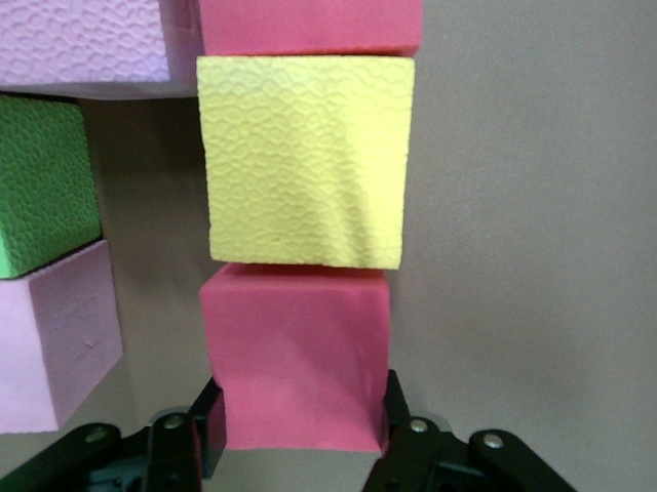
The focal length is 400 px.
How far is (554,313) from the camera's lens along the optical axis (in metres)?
0.185

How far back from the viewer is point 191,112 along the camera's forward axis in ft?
0.563

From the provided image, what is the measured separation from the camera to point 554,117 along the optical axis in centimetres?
16.1

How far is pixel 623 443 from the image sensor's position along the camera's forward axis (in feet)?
0.661

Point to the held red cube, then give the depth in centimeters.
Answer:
[299, 354], 12.9 centimeters

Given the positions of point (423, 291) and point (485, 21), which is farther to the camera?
point (423, 291)

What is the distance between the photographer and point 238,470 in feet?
0.737

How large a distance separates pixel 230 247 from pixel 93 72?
0.199 ft

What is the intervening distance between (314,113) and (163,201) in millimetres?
105

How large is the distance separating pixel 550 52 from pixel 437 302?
0.114 metres

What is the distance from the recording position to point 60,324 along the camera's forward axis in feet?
0.508

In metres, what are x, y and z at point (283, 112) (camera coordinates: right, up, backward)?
(-0.013, 0.039, -0.111)

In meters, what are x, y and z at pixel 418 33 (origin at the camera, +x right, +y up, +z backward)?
(0.023, 0.057, -0.104)

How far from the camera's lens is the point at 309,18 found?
10.5 centimetres

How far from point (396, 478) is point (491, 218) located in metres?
0.123

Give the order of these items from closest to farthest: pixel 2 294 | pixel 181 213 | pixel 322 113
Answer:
pixel 322 113, pixel 2 294, pixel 181 213

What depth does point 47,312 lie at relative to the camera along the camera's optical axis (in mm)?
147

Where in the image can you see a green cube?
[46, 183]

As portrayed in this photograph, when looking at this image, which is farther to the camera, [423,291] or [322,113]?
[423,291]
